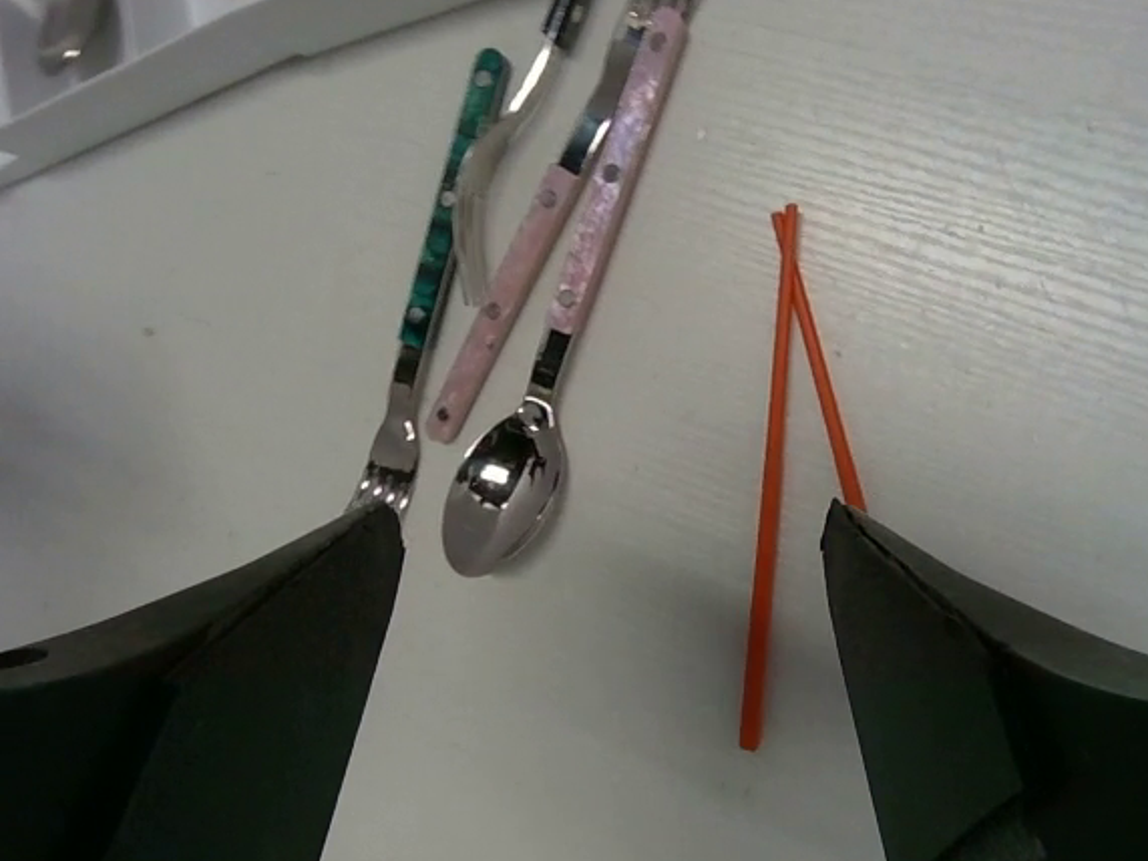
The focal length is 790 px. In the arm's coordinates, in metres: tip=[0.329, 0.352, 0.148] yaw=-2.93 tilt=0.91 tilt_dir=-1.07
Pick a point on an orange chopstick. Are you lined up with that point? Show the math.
Orange chopstick: at (775, 443)
Where the gripper would land if lowered vertically: (756, 475)
Error right in the picture: about 0.007 m
Error up in the picture: about 0.011 m
Picture right, in the arm's axes = (cos(yaw), sin(yaw)) = (cos(-2.93), sin(-2.93)) = (-0.978, -0.210)
Picture up, in the arm's axes = (-sin(yaw), cos(yaw)) = (0.210, -0.978)
Move = error right * picture right + error up * picture up = 0.007 * (-0.978, -0.210) + 0.011 * (0.210, -0.978) = (-0.005, -0.012) m
New position = tip + move = (0.329, 0.352) + (-0.005, -0.012) = (0.324, 0.340) m
Length of the move = sqrt((-0.005)^2 + (-0.012)^2) = 0.013 m
Lined up (within 0.02 m)? 0.013 < 0.02, so yes
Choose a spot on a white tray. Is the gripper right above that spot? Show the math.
White tray: at (185, 37)
Where the gripper would land if lowered vertically: (756, 475)
Error right in the picture: about -0.214 m
Error up in the picture: about 0.165 m
Picture right, in the arm's axes = (cos(yaw), sin(yaw)) = (cos(-2.93), sin(-2.93)) = (-0.978, -0.210)
Picture up, in the arm's axes = (-sin(yaw), cos(yaw)) = (0.210, -0.978)
Move = error right * picture right + error up * picture up = -0.214 * (-0.978, -0.210) + 0.165 * (0.210, -0.978) = (0.244, -0.116) m
New position = tip + move = (0.329, 0.352) + (0.244, -0.116) = (0.573, 0.236) m
Length of the move = sqrt(0.244^2 + (-0.116)^2) = 0.270 m
Lined up (within 0.02 m)? 0.270 >= 0.02, so no
